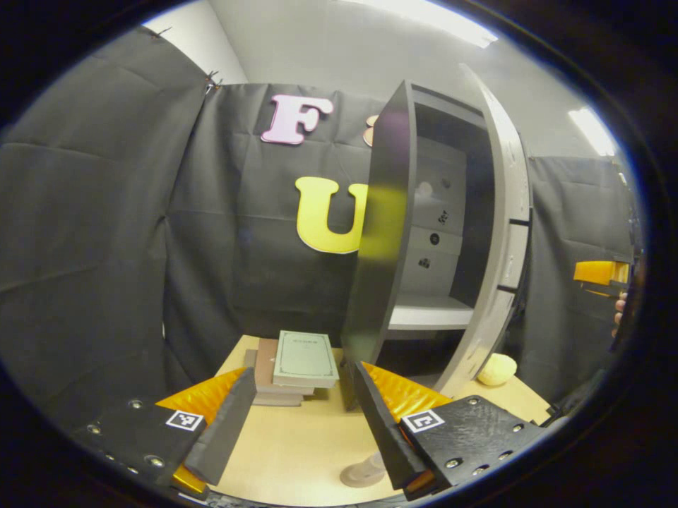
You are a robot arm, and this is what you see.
* **camera range to the cabinet at column 381, row 233 (metres):** 0.564
* **the lit shelf at column 430, row 313 depth (from camera) (metres):** 0.565
* **the spot at column 129, row 219 z-depth (metres):** 0.500
* **farther from camera (the spot at column 474, row 264 vs the spot at column 319, row 109):** spot at column 319, row 109
* **straight-line distance the cabinet at column 381, row 233 to the lit shelf at column 430, row 313 (metres):** 0.283
* **the spot at column 489, row 238 z-depth (metres):** 0.625
* **deeper object, the spot at column 365, row 258 vs the spot at column 329, row 90:** spot at column 329, row 90
* **the spot at column 474, row 264 ↔ the spot at column 129, row 219 distance (metres):** 1.197
